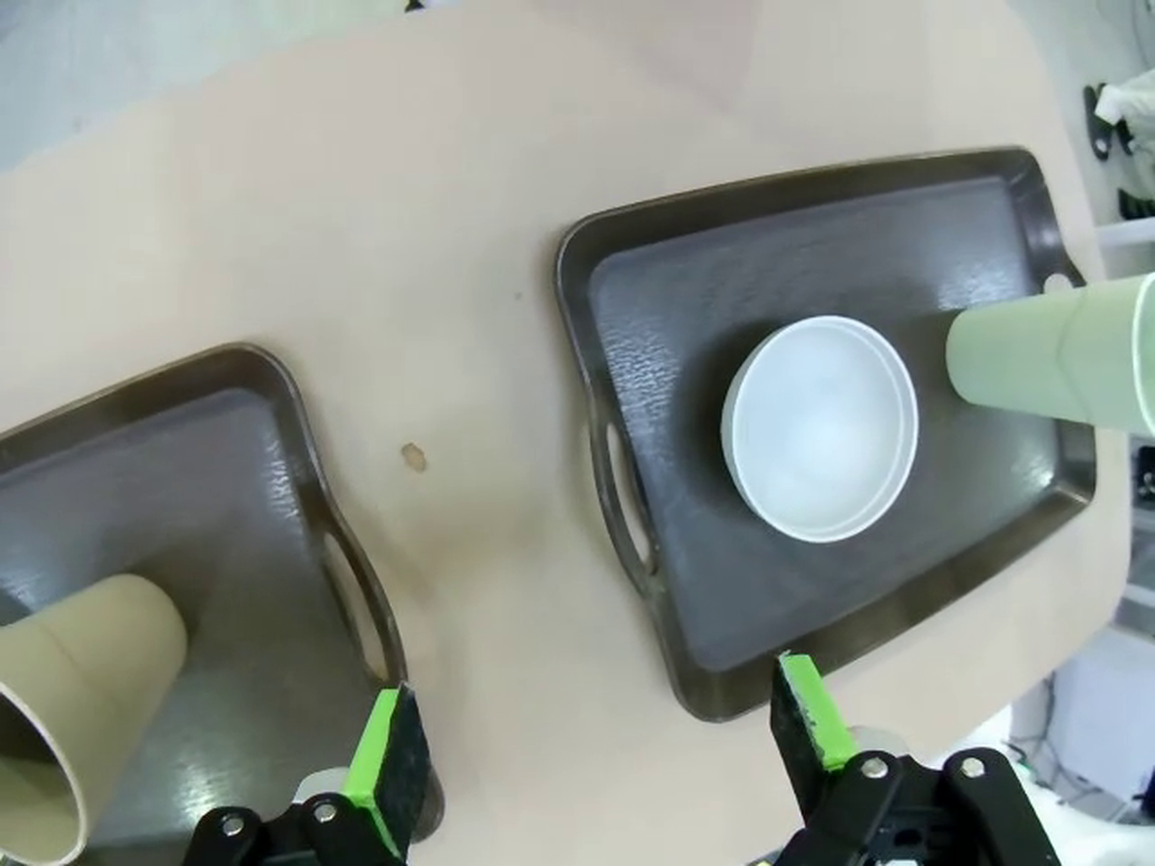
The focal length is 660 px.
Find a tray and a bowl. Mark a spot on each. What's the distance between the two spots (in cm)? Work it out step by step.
Tray: pixel (675, 284), depth ≈ 34.5 cm
Bowl: pixel (820, 415), depth ≈ 34.7 cm
Offset across the image ≈ 10.8 cm
Depth offset = 34.7 − 34.5 = 0.2 cm
Total distance = √(offset across the image² + depth offset²) = √(10.8² + 0.2²) = 10.8 cm
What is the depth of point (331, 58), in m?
0.30
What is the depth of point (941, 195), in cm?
38.0
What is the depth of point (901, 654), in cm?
41.2
